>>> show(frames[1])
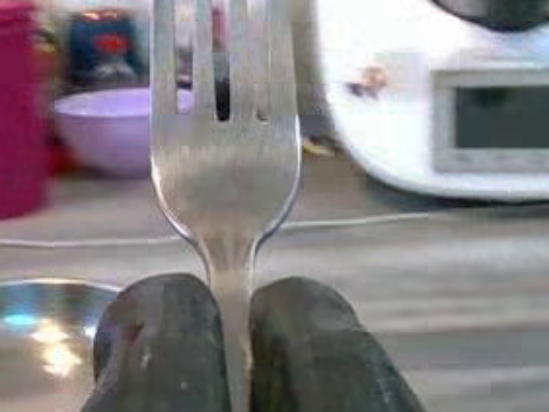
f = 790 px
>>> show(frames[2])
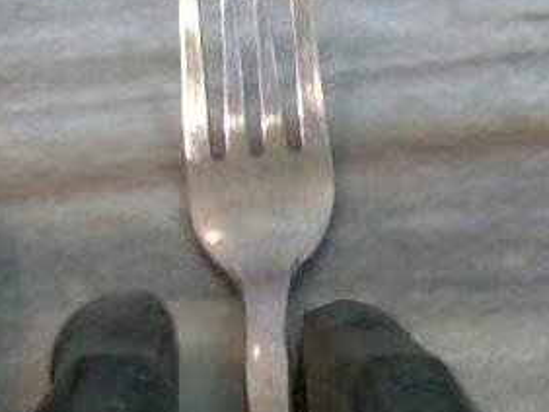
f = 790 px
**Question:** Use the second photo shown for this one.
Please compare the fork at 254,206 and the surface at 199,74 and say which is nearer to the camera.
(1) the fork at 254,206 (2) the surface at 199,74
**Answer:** (1)

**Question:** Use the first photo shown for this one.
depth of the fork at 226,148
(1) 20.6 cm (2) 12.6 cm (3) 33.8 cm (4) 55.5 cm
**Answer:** (2)

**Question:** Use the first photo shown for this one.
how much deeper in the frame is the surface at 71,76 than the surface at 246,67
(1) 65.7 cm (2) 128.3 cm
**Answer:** (1)

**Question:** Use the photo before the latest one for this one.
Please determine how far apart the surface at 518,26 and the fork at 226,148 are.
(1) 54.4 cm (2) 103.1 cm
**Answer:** (1)

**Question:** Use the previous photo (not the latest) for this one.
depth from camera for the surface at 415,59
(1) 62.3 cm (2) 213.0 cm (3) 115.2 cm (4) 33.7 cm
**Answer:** (1)

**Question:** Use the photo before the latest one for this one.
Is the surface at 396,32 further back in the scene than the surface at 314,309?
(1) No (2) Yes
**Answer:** (2)

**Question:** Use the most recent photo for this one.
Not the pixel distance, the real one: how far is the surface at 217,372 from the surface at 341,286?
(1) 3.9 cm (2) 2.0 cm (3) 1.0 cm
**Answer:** (2)

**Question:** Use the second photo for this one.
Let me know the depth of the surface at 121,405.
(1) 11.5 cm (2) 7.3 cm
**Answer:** (2)

